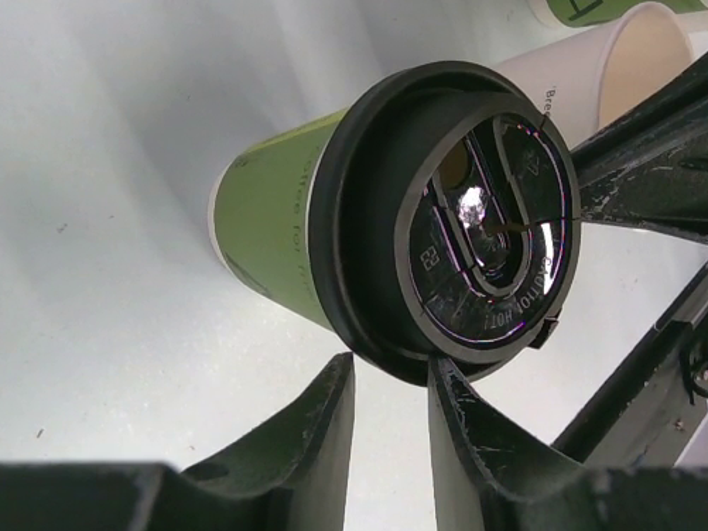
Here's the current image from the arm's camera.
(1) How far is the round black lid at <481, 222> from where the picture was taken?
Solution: about 14.2 centimeters
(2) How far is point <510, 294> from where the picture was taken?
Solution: about 14.6 centimeters
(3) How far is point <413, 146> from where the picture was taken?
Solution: about 12.6 centimeters
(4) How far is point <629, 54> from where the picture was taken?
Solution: about 20.4 centimeters
